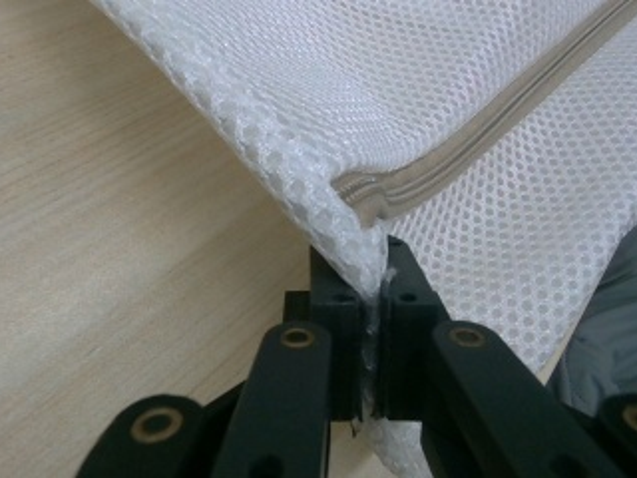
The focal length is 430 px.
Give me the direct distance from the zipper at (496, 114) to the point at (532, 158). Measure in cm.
2.1 centimetres
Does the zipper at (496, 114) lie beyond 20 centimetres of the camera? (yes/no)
No
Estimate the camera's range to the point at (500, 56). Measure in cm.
16.5 centimetres
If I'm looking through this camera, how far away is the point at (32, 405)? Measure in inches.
3.8 inches
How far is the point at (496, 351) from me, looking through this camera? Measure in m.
0.066 metres
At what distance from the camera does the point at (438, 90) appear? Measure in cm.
15.0 centimetres
